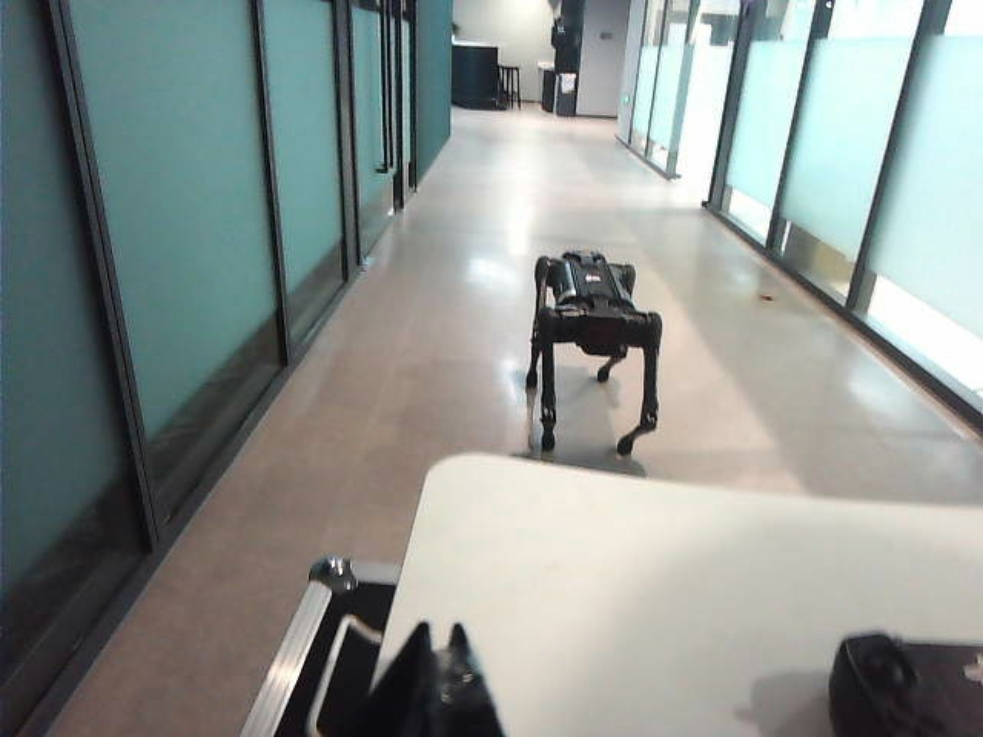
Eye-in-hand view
> Figure out the distance from the fingertips to the remote control at x=906, y=693. Round it. Say it as you would aloud.
Thirty-eight centimetres
